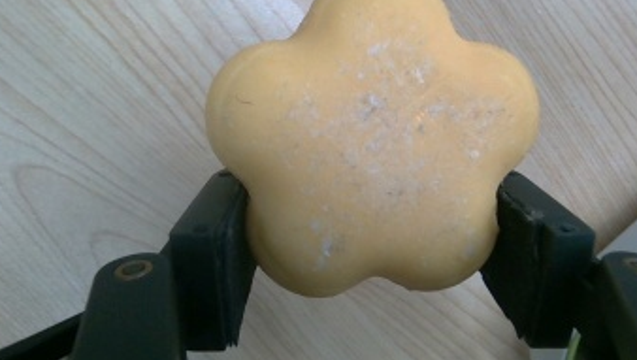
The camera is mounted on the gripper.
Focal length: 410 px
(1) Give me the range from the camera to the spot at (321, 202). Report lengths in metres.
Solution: Approx. 0.074 metres.
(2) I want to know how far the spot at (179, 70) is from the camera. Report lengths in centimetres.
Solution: Approx. 13.4 centimetres.
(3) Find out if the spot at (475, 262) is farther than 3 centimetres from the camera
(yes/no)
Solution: Yes.
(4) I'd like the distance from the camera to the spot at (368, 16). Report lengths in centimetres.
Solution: Approx. 6.9 centimetres.
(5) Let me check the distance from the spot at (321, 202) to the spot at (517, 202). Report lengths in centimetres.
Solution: Approx. 3.8 centimetres.
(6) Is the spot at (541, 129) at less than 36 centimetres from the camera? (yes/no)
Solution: Yes.
